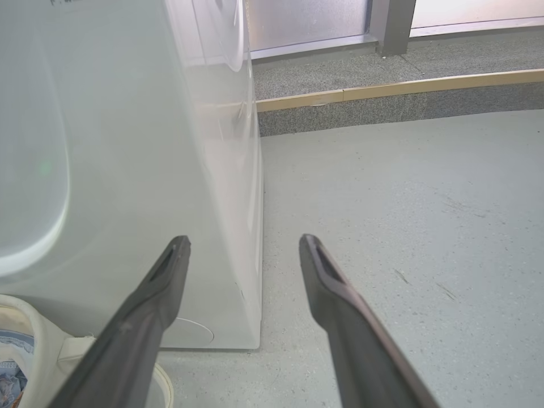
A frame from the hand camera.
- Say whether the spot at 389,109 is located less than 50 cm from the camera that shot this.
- no
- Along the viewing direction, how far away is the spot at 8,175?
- 19 cm
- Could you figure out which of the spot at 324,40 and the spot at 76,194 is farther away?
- the spot at 324,40
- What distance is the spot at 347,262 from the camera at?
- 53 cm
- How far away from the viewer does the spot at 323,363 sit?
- 40 cm
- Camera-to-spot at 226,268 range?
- 25 cm
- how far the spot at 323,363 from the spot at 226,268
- 26 cm
